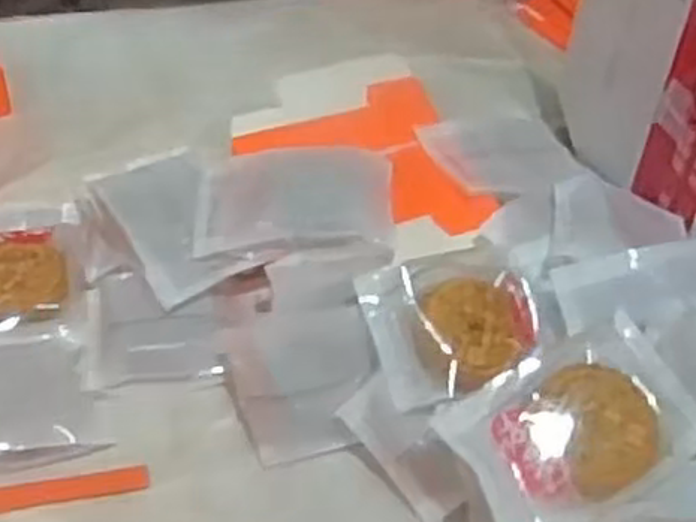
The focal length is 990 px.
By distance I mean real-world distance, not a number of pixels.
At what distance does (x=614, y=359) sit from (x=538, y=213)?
5.36 inches

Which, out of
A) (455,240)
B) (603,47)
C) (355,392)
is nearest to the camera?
(355,392)

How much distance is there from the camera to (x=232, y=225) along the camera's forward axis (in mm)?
692

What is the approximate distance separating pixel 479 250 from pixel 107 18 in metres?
0.513

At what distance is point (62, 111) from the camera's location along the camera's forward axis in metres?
0.862

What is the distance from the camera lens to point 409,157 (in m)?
0.736

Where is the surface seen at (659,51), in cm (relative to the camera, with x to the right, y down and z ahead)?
(21.4, -14.6, 69.9)

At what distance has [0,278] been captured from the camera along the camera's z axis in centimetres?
67.6

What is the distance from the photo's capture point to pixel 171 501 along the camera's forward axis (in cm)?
58.5

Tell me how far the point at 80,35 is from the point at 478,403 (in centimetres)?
59.7

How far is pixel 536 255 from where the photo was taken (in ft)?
2.161

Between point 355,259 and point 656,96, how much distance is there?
0.807 ft

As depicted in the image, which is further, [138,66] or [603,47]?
[138,66]

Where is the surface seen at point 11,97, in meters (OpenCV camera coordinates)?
(-0.303, -0.147, 0.864)

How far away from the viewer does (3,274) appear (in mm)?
678

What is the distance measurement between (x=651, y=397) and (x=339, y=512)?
190 millimetres

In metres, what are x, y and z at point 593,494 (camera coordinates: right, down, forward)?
(0.130, 0.125, 0.548)

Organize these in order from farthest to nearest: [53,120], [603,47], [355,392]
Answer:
1. [53,120]
2. [603,47]
3. [355,392]

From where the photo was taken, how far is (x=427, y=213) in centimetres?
69.9

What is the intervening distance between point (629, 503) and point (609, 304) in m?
0.123

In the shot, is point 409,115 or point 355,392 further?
point 409,115

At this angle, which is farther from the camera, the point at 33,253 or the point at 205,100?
the point at 205,100

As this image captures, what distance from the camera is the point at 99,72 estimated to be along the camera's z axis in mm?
905
